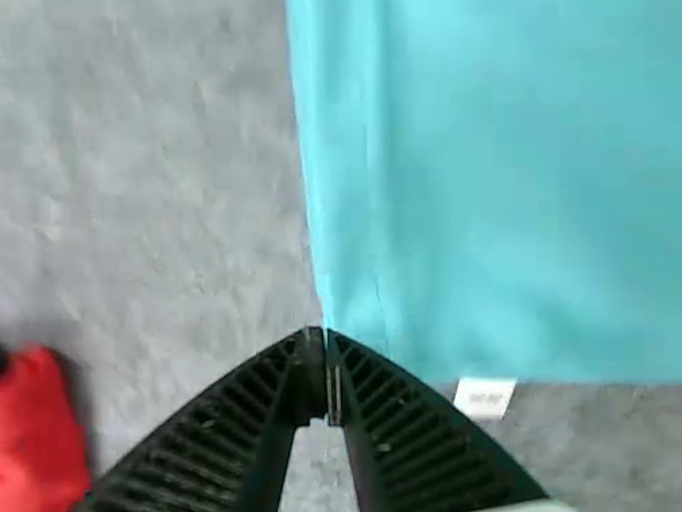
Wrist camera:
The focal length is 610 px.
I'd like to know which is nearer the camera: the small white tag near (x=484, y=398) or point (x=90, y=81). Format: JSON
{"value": "point (x=90, y=81)"}
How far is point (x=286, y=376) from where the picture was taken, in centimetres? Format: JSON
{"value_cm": 11.2}
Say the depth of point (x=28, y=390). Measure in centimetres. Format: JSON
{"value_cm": 15.7}
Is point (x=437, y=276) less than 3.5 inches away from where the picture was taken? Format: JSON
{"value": false}
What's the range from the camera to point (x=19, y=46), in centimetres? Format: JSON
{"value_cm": 14.1}
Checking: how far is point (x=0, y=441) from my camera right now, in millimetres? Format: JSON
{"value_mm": 152}
